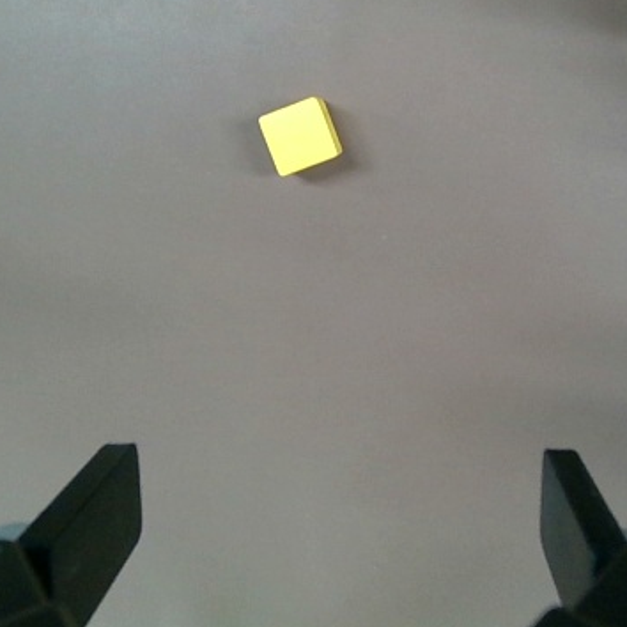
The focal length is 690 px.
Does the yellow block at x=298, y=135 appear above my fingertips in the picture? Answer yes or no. Yes.
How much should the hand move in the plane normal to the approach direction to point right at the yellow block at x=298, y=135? 58 millimeters to the left and 80 millimeters up.
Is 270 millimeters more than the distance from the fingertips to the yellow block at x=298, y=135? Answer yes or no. No.
